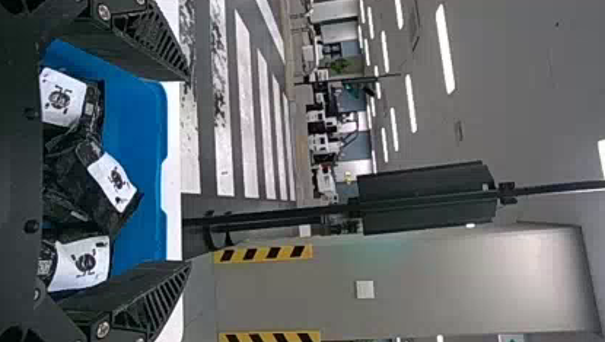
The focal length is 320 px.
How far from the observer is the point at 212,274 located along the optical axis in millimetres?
2465

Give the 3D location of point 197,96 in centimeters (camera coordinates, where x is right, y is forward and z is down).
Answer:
(-84.0, 253.6, -59.6)

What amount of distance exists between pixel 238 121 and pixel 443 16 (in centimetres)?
325.7

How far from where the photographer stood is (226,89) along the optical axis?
3200 mm

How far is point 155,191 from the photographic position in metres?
0.479

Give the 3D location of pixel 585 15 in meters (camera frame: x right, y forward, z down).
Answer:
(1.820, 1.999, -1.006)

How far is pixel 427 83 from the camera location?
5.542m

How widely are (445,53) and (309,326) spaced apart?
3.985 m

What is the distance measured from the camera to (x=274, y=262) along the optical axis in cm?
247.3

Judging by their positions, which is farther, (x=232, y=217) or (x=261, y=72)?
(x=261, y=72)

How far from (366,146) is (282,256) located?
6194mm

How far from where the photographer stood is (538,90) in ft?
8.225

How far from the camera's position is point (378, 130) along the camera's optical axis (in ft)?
26.204

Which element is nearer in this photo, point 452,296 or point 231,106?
point 452,296

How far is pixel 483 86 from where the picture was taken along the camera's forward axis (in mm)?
3482

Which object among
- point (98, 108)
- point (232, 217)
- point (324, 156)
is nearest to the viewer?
point (98, 108)

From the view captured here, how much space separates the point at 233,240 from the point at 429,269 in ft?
5.649

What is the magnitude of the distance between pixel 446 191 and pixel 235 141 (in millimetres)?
2252

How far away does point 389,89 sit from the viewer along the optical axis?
293.22 inches

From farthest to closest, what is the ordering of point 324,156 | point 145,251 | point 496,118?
point 324,156 → point 496,118 → point 145,251

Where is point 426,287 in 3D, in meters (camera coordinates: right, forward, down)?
(0.900, 2.285, 0.848)

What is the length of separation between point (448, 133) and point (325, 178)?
13.287 ft

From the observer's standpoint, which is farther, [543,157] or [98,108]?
[543,157]
